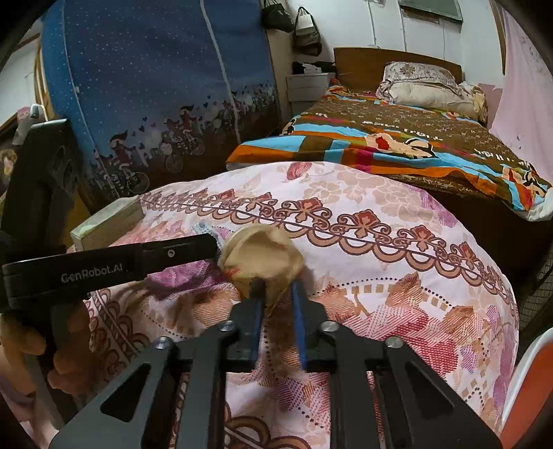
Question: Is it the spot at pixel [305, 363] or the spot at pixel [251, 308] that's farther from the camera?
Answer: the spot at pixel [251, 308]

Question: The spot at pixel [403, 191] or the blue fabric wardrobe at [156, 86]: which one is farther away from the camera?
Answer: the blue fabric wardrobe at [156, 86]

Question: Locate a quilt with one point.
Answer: [397, 276]

